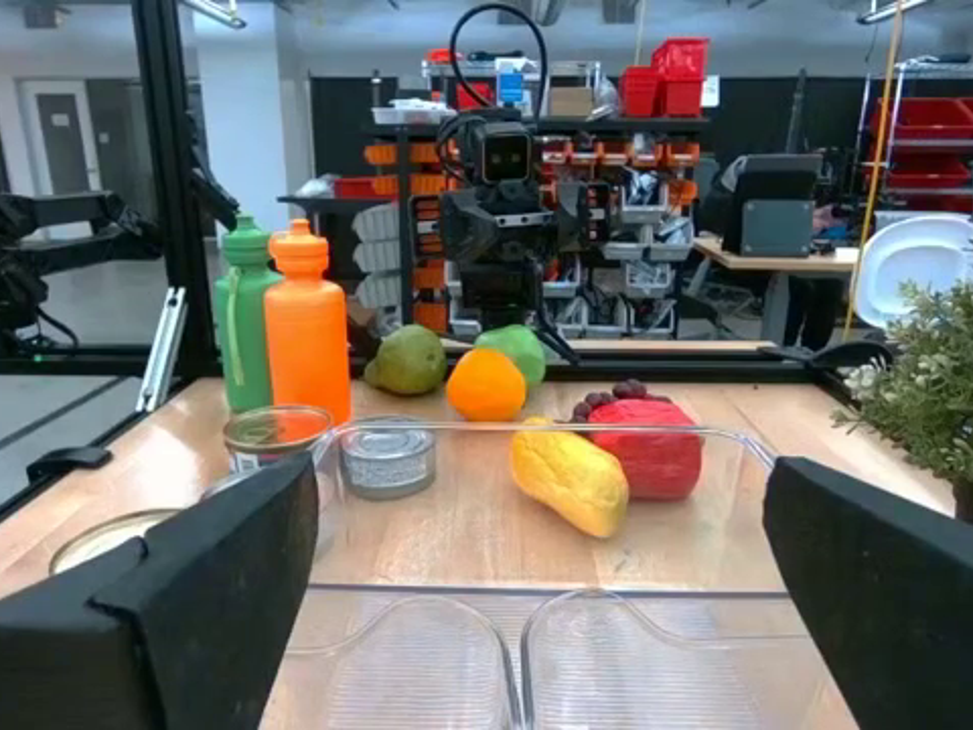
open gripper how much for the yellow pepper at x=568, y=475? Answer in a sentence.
The true width of the yellow pepper at x=568, y=475 is 0.052 m.
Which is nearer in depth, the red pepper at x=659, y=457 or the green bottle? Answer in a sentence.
Of the red pepper at x=659, y=457 and the green bottle, nearest the camera position is the red pepper.
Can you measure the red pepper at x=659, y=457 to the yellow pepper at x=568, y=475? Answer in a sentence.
Going straight from the red pepper at x=659, y=457 to the yellow pepper at x=568, y=475 covers 0.074 m.
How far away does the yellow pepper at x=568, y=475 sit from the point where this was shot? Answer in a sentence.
From the viewpoint of this photo, the yellow pepper at x=568, y=475 is 0.451 m away.
